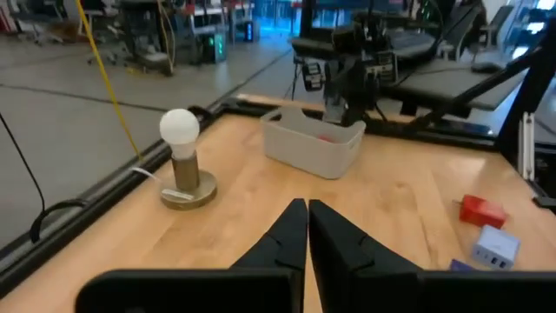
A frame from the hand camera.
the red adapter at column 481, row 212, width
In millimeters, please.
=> about 43 millimeters
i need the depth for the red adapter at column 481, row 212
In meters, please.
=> about 0.450 meters
